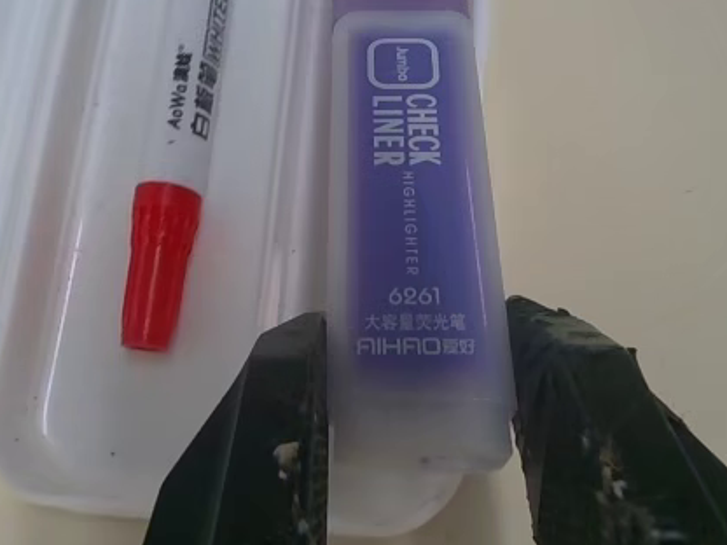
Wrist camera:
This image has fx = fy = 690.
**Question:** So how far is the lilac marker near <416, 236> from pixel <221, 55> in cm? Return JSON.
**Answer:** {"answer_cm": 7}

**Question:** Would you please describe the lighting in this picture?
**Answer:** Dim and soft

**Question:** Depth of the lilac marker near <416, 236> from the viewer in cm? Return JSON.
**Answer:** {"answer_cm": 10}

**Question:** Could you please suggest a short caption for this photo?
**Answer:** Gripper holding a purple highlighter

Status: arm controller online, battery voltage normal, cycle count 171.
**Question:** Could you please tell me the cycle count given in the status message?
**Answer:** The cycle count is 171.

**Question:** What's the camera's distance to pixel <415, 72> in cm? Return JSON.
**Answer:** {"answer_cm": 12}

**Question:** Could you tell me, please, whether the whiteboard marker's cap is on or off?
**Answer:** The cap is on

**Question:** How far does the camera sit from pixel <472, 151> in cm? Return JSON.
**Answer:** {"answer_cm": 11}

